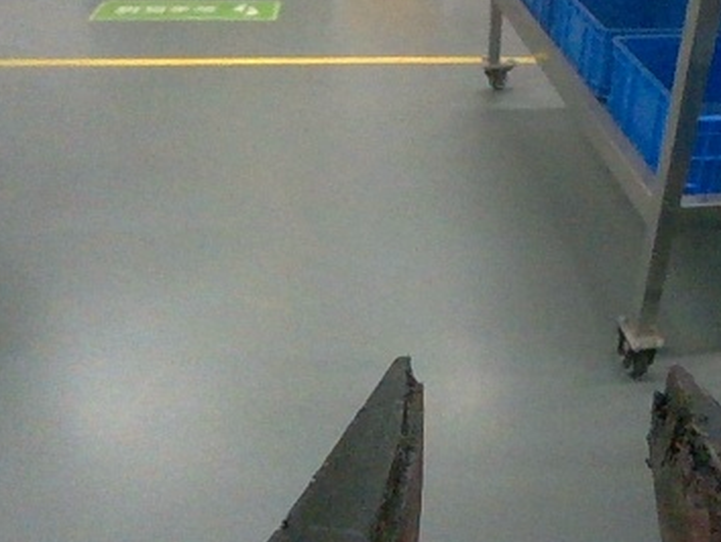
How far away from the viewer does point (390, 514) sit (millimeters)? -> 78 mm
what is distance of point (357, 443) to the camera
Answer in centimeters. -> 8.5 cm
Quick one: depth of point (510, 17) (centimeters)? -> 240.3 cm
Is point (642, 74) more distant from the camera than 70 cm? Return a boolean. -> true
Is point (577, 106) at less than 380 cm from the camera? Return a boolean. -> true
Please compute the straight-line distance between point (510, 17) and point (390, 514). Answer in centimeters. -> 249.9 cm
